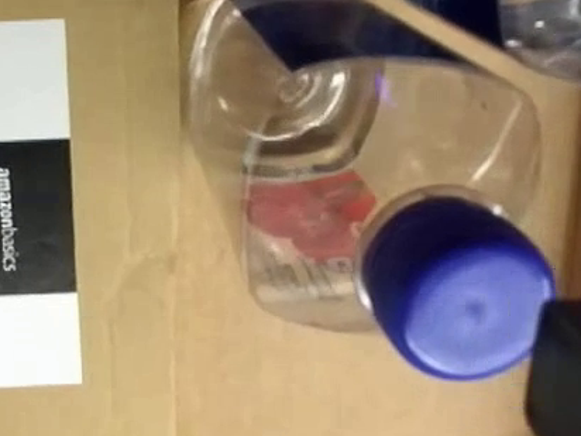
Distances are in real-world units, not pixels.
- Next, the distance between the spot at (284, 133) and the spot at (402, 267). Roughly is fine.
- The real-world distance between the spot at (284, 133) and the spot at (402, 267) is approximately 51 mm.
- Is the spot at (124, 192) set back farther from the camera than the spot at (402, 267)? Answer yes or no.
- Yes
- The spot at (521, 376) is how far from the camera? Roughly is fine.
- The z-distance from the camera to the spot at (521, 376) is 419 mm.
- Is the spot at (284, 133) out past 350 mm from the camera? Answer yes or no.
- No
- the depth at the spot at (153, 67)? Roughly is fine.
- Relative to the camera, the spot at (153, 67) sits at a depth of 322 mm.
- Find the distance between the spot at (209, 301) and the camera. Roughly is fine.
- The spot at (209, 301) sits 382 mm from the camera.
